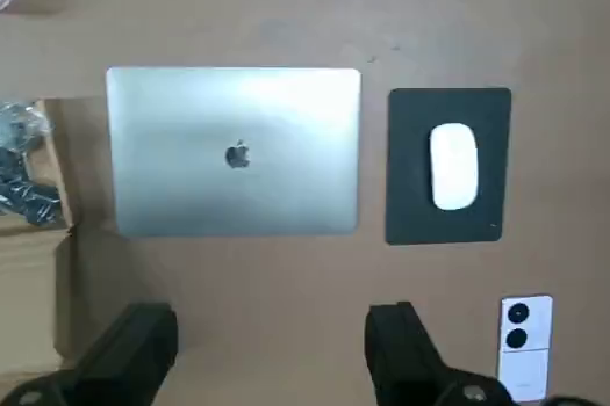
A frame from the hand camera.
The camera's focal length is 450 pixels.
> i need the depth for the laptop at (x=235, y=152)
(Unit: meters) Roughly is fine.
Roughly 0.57 m.
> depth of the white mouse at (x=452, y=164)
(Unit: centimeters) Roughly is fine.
Roughly 57 cm.
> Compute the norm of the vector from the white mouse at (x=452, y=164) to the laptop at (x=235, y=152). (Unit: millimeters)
My estimate is 274 mm.
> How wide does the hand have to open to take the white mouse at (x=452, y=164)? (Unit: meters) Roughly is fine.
It's about 0.06 m across.
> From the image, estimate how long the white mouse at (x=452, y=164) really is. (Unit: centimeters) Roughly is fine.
Probably 11 cm.
